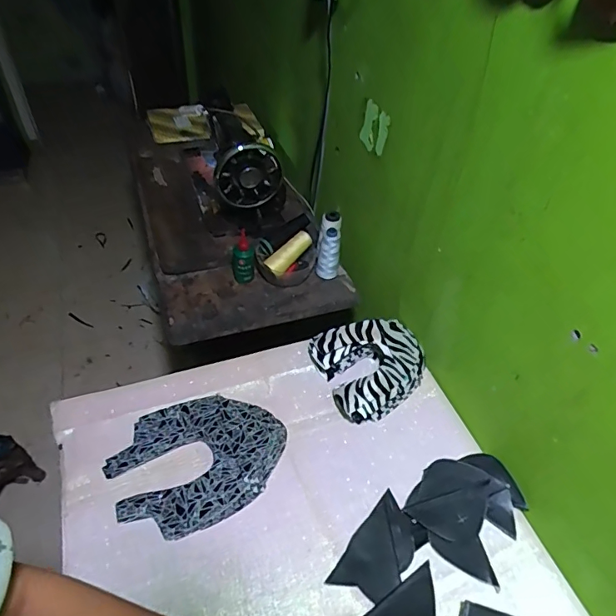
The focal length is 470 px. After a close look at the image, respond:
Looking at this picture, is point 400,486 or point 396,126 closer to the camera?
point 400,486

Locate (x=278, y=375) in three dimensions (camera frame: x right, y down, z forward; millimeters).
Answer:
(-51, 116, 812)

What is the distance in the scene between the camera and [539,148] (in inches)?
21.11

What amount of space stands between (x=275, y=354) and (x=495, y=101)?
515 mm

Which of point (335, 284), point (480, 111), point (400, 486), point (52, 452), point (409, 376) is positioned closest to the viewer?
point (480, 111)

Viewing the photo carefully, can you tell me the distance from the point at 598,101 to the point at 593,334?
9.34 inches

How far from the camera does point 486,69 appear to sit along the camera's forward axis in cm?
58.3

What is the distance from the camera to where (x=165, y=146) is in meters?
1.370

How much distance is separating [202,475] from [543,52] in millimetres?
674

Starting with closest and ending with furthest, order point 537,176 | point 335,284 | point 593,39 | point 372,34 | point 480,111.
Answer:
point 593,39 → point 537,176 → point 480,111 → point 372,34 → point 335,284

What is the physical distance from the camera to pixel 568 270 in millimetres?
534

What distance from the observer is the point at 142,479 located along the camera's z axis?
0.677 metres

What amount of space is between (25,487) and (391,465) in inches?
49.87

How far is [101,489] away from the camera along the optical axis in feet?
2.182

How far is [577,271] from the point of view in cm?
52.2

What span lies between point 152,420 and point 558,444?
0.574 metres

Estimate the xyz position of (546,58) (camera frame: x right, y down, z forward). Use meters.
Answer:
(0.256, -0.267, 0.503)

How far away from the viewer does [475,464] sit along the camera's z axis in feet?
2.316

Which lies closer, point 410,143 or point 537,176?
point 537,176

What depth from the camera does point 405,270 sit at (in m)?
0.878

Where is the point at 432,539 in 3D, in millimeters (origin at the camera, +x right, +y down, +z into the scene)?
(171, 317, 643)

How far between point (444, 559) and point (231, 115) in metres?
1.031

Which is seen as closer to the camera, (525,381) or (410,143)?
(525,381)
